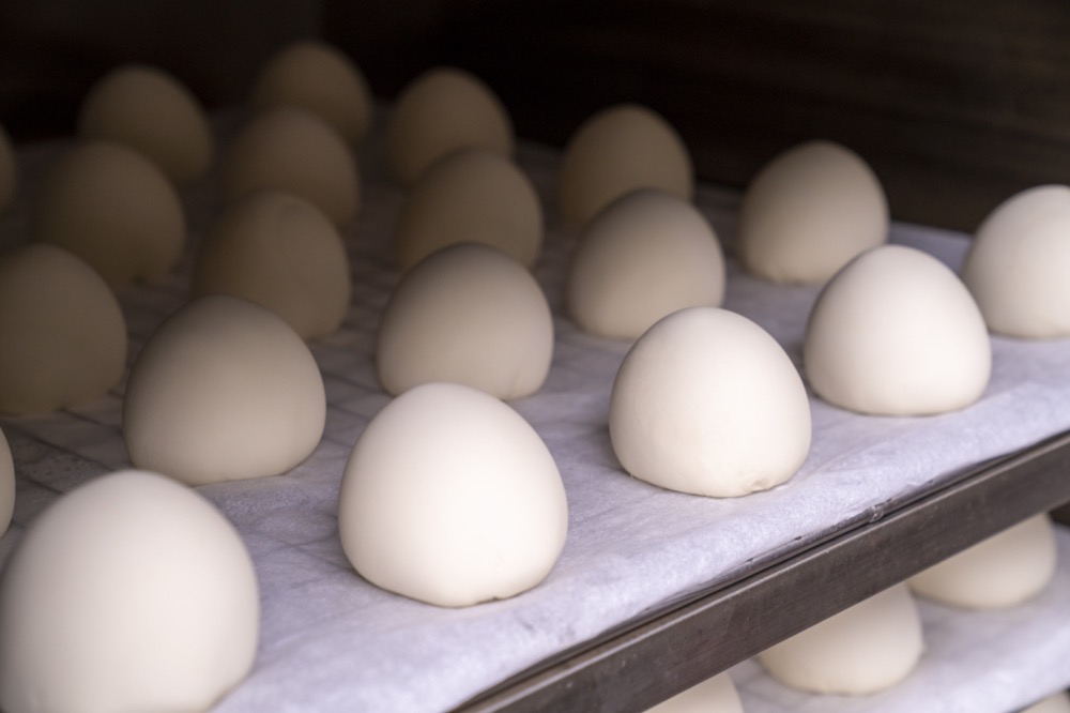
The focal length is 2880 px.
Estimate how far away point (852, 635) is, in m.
1.019
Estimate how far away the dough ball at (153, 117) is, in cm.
127.6
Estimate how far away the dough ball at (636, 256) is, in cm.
107.6
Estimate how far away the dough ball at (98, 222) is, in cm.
113.9
